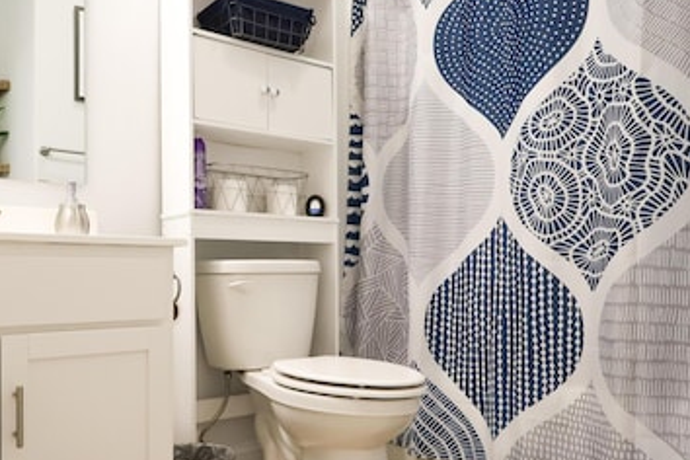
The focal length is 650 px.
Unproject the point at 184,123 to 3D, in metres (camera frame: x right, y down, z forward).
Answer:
(-0.48, -0.31, 1.93)

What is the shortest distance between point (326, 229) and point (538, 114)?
0.74 metres

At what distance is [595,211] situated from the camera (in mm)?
1763

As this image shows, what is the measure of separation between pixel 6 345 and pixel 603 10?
1.65 meters

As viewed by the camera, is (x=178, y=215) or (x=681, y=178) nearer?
(x=681, y=178)

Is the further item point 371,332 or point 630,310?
point 371,332

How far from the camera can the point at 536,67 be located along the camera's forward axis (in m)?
1.92

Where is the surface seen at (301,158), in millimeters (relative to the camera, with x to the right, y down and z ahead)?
(-163, -252, 2372)

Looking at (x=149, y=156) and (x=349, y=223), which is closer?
(x=149, y=156)

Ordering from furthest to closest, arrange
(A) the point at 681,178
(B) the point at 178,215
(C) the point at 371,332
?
(C) the point at 371,332 → (B) the point at 178,215 → (A) the point at 681,178

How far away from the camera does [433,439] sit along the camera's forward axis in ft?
6.83

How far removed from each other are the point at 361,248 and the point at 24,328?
137 cm

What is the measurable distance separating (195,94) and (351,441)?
3.62 ft

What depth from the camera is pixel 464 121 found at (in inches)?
82.0

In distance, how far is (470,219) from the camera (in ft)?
6.69

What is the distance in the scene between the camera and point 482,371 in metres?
1.98

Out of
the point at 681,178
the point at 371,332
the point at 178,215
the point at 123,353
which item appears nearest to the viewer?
the point at 123,353

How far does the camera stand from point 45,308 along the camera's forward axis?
1.22 m

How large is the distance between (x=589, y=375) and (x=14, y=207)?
63.6 inches

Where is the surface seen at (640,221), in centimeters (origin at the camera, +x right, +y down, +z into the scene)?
(73, -2, 168)

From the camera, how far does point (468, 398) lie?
201 centimetres

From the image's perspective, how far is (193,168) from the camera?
1929 mm

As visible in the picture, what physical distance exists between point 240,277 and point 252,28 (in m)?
0.78
